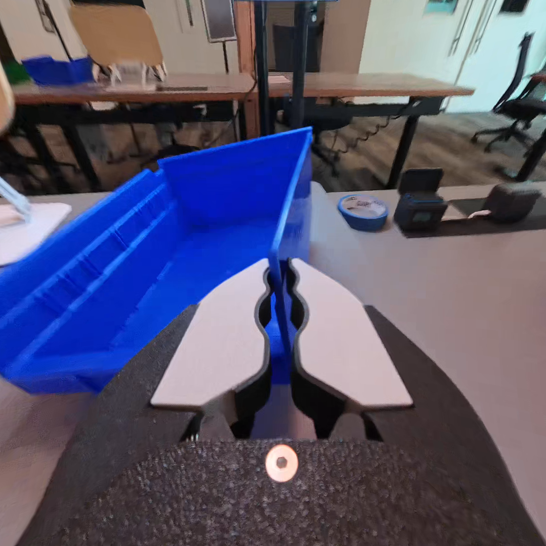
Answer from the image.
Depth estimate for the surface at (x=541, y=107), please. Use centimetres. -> 262.0
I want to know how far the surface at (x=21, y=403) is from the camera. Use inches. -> 8.7
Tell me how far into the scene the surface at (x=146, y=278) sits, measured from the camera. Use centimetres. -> 30.4
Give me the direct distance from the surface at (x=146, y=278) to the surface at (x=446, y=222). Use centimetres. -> 52.1
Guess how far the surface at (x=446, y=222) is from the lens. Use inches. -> 19.5
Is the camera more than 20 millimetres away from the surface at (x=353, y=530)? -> yes
